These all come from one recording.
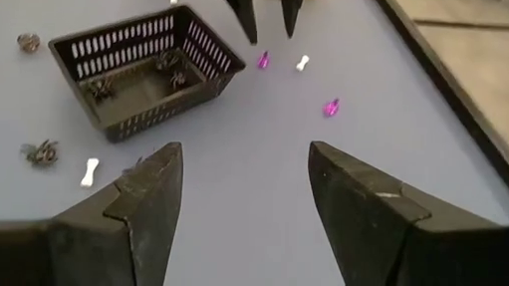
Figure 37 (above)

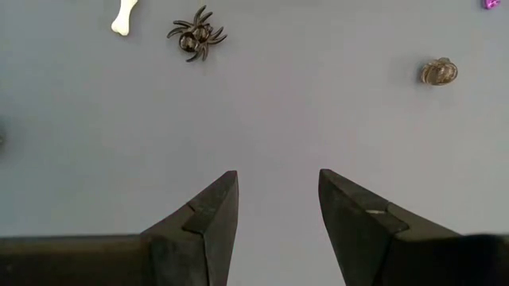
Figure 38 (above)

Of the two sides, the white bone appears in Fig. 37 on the left.
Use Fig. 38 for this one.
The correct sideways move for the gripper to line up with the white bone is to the left.
